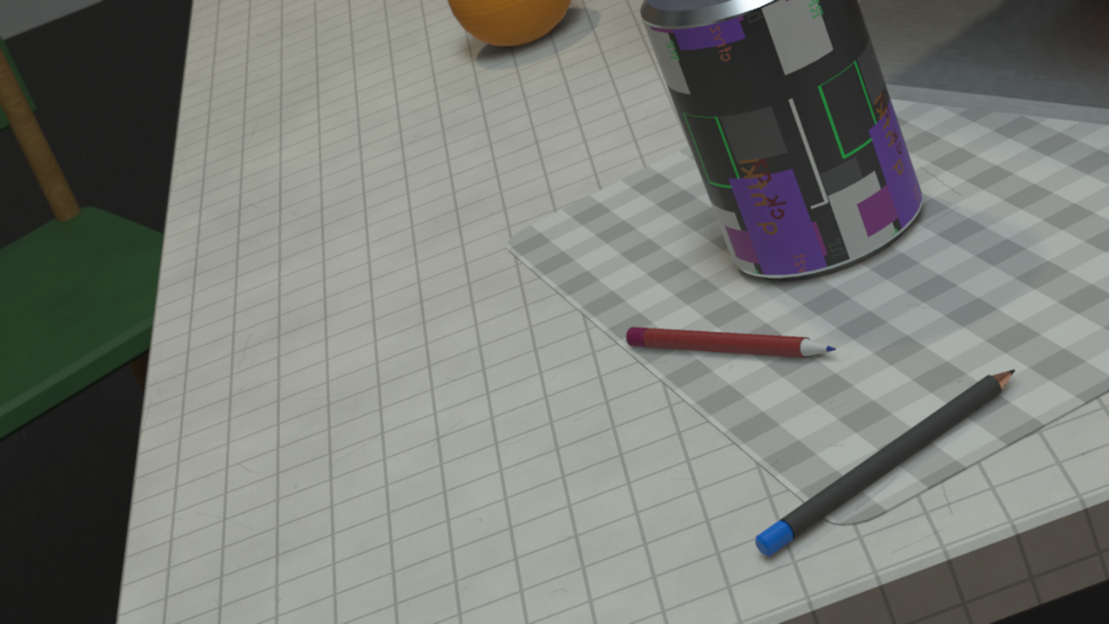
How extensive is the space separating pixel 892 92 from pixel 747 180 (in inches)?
6.07

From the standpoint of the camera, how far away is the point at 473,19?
1.231 meters

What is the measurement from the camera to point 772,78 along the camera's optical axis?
34.05 inches

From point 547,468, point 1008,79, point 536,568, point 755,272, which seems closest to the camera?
point 536,568

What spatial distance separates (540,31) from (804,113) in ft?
1.262

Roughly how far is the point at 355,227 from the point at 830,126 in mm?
304

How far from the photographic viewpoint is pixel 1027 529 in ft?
2.357

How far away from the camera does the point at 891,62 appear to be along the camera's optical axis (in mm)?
1037

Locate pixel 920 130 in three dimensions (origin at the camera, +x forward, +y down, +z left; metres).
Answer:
(0.984, -0.071, -0.144)

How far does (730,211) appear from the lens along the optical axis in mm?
902

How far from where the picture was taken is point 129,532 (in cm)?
92.7

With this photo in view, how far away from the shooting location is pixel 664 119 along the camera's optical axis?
109.5cm

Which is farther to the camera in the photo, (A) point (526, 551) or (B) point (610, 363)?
(B) point (610, 363)

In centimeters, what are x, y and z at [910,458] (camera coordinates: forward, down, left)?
(77.1, 4.5, -10.9)

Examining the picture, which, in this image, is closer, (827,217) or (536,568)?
(536,568)

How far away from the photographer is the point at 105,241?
8.602ft

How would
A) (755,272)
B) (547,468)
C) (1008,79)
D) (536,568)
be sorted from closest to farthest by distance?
(536,568) → (547,468) → (755,272) → (1008,79)

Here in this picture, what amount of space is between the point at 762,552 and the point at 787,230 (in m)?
0.175

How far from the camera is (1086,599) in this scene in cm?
224.9

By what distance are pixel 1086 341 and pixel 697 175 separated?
0.865 ft

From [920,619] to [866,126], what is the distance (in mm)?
220

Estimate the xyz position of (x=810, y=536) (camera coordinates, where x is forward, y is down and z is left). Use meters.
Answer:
(0.753, 0.068, -0.077)

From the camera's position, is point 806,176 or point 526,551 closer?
point 526,551
